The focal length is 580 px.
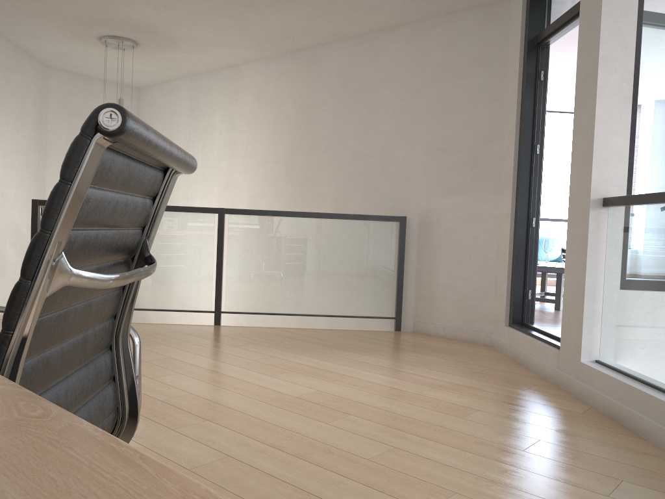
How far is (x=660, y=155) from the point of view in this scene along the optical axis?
3.32m

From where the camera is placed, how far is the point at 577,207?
327 centimetres

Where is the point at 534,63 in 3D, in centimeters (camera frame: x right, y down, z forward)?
(146, -135, 418)

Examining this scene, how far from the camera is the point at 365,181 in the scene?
17.7 feet

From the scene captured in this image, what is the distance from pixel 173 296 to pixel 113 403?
3.97 metres

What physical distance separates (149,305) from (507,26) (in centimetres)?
368

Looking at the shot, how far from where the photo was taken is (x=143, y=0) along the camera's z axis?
480 centimetres

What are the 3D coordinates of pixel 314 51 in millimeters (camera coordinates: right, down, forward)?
(-181, -2006, 5822)

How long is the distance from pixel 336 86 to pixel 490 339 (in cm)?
282

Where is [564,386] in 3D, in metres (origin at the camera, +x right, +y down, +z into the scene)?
(1.33, 0.79, 3.30)

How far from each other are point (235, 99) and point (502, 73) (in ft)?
10.7

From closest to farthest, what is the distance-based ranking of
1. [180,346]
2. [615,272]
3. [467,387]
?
[615,272] < [467,387] < [180,346]

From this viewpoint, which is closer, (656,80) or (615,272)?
(615,272)

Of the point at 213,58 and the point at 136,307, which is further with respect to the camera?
the point at 213,58

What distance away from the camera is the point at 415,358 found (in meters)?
3.95

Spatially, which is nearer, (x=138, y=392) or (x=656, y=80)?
(x=138, y=392)

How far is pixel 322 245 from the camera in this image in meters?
4.97

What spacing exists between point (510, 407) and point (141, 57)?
219 inches

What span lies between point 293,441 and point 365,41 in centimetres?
412

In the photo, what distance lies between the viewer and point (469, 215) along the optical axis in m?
4.68

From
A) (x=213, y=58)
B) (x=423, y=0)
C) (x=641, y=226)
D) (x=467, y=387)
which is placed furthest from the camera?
(x=213, y=58)

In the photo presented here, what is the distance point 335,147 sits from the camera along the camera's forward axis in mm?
5635

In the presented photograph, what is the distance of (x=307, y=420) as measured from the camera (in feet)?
8.51
